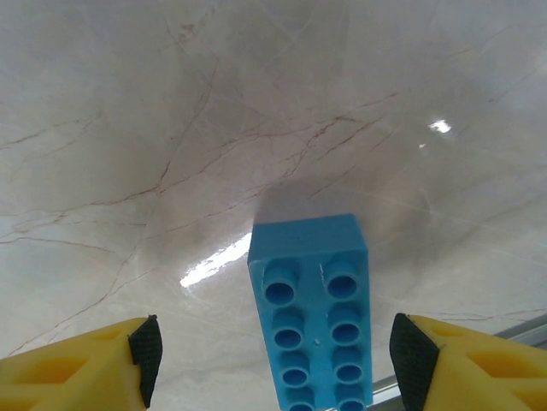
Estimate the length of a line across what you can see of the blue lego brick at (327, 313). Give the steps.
Real size ≈ 3.0 cm
Edges: (260, 317), (369, 311)
Size in the image = √((369 − 260)² + (317 − 311)²) = 109 px
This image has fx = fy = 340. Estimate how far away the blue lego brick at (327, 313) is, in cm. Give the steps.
Distance = focal length × real size ÷ size in the image = 340 × 3.0 ÷ 109 = 9.4 cm
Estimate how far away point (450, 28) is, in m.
0.079
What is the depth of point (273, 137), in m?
0.092
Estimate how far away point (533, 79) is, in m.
0.083
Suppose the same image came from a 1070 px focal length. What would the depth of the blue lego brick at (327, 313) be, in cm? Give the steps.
Distance = focal length × real size ÷ size in the image = 1070 × 3.0 ÷ 109 = 29.4 cm
